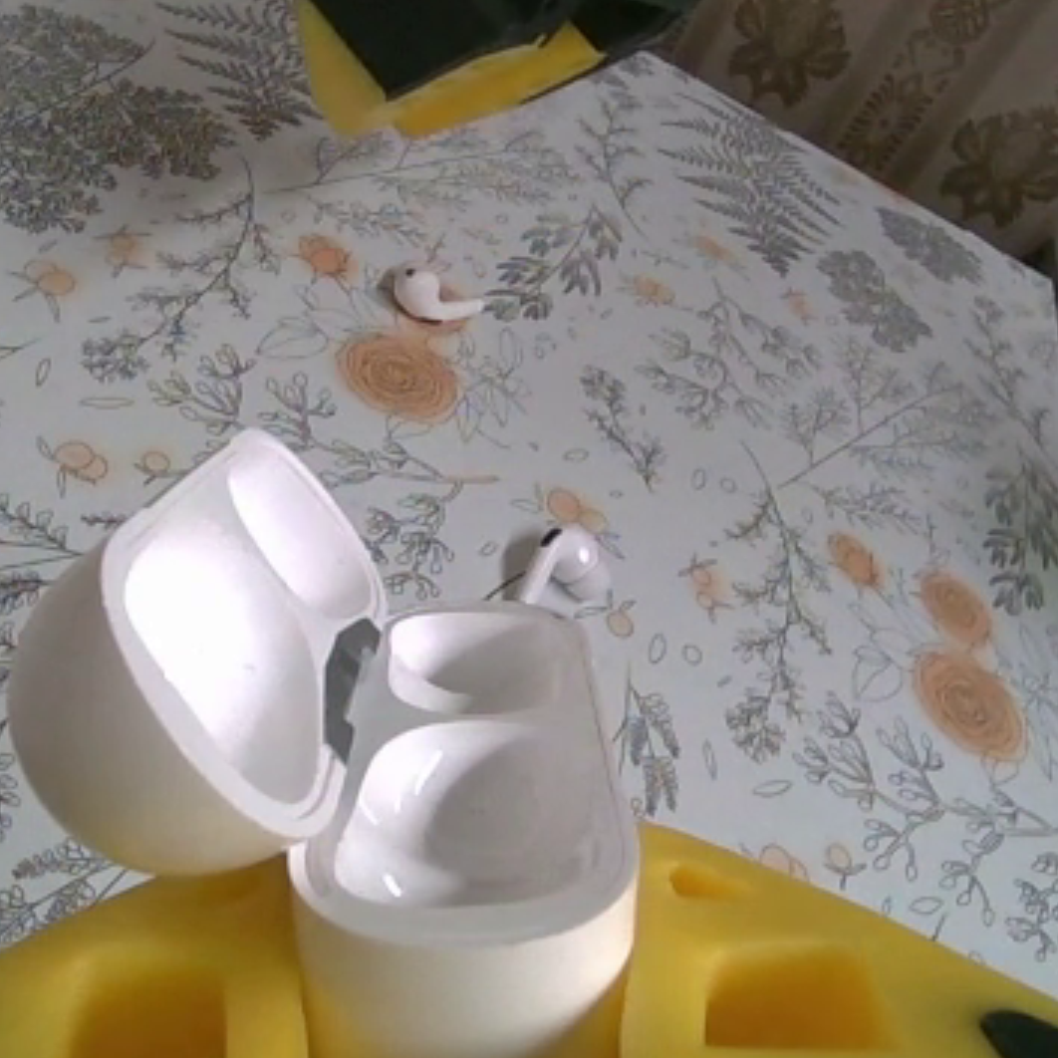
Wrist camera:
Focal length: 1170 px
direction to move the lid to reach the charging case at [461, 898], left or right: right
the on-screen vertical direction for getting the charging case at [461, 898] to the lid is up
